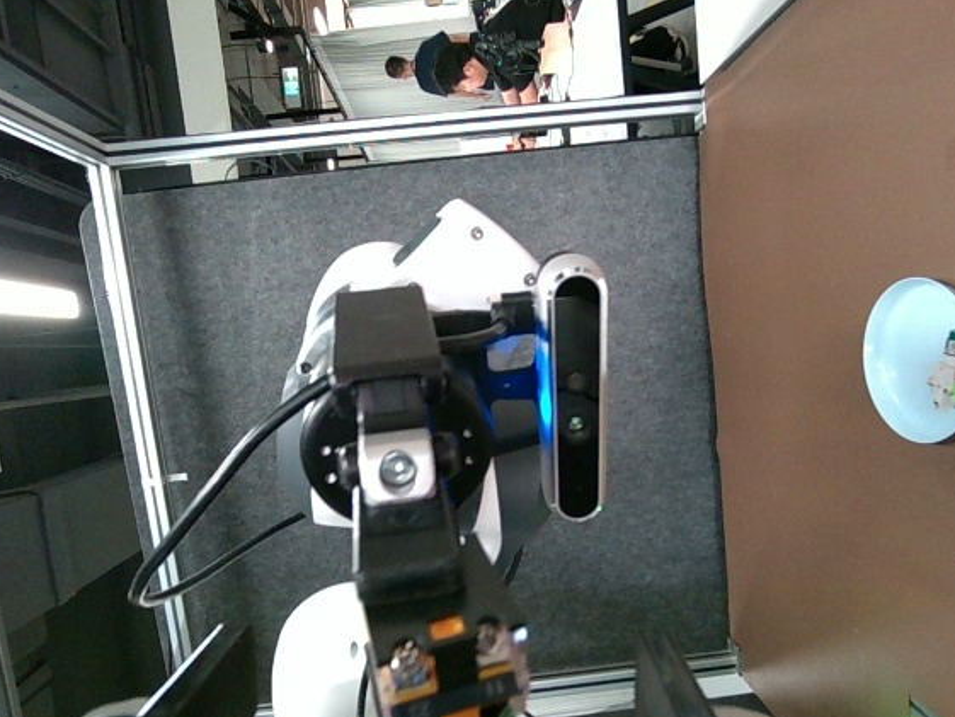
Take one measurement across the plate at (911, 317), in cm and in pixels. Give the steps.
Physical span ~ 18.0 cm
Opposite edges: (926, 278), (926, 441)
Span in the image = 441 - 278 = 163 px
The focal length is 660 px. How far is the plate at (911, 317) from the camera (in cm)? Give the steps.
Distance = focal length * physical span / span in the image = 660 * 18.0 / 163 = 72.9 cm
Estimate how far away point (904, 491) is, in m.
0.801
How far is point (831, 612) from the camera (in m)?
1.007
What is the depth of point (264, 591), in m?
1.423
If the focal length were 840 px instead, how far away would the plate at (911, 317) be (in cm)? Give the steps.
Distance = focal length * physical span / span in the image = 840 * 18.0 / 163 = 92.8 cm
